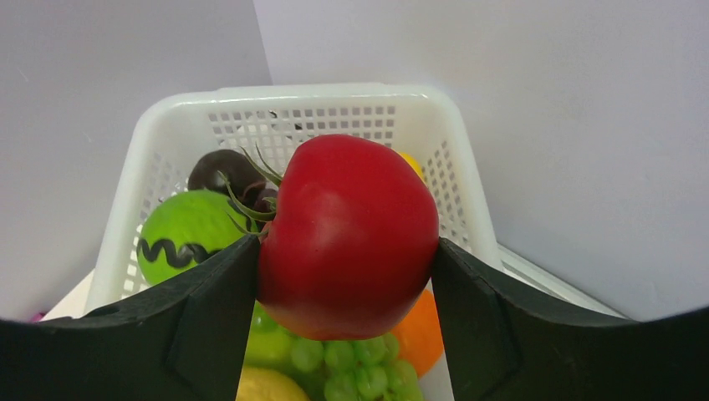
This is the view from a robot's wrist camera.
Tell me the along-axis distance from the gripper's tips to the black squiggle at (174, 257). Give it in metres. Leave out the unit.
0.035
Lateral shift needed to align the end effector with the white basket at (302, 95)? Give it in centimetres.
3.8 left
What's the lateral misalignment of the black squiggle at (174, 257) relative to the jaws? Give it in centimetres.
10.7 left
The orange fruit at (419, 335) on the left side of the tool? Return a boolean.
false
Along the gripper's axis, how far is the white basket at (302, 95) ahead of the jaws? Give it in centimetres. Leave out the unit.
18.3
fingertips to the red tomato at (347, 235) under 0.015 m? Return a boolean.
false
